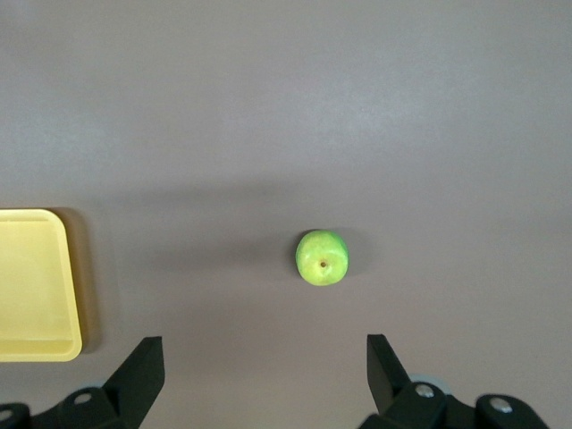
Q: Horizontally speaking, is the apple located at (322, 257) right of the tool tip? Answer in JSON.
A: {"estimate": true}
